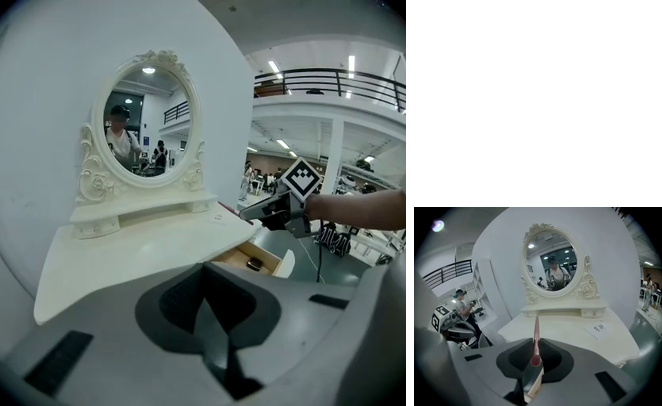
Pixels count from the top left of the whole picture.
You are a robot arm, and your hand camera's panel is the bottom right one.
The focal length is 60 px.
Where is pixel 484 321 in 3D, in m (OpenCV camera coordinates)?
(-1.104, 0.240, 1.004)

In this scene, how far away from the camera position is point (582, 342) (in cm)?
20.6

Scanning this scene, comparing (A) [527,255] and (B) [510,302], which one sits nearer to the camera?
(A) [527,255]

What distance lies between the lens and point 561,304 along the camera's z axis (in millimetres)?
447

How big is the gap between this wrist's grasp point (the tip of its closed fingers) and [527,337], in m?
0.284

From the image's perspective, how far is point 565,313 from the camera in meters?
0.471

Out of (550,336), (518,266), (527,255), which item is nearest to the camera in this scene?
(550,336)

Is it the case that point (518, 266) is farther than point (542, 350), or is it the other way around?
point (518, 266)

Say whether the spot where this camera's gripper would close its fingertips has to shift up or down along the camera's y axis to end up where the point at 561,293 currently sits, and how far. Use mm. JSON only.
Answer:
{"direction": "up", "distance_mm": 186}

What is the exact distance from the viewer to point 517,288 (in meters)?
0.747

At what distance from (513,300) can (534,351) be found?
36.04 inches

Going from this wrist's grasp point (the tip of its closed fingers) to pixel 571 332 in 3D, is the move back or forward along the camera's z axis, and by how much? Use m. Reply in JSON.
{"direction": "forward", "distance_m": 0.177}

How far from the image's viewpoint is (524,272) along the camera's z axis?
552 mm

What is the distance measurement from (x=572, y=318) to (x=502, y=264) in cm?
111.8

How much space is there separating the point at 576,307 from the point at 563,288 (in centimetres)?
19.1

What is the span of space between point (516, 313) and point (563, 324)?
85.0 cm

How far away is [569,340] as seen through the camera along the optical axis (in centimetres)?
24.6

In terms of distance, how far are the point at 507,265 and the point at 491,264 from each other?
53.9 cm

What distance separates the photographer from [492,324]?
871mm

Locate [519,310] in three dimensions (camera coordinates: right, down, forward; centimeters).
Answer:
(-29.0, 1.2, 95.0)

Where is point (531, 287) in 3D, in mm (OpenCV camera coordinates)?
(-50, -225, 560)

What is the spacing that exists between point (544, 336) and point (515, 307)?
78.7cm

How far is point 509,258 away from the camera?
571 mm

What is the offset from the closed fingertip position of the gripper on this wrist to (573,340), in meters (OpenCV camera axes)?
(0.187, 0.094, 0.133)

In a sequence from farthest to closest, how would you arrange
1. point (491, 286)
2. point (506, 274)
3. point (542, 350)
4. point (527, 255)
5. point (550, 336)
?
point (491, 286)
point (506, 274)
point (527, 255)
point (550, 336)
point (542, 350)

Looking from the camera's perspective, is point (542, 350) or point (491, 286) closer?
point (542, 350)

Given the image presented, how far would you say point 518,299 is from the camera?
2.746ft
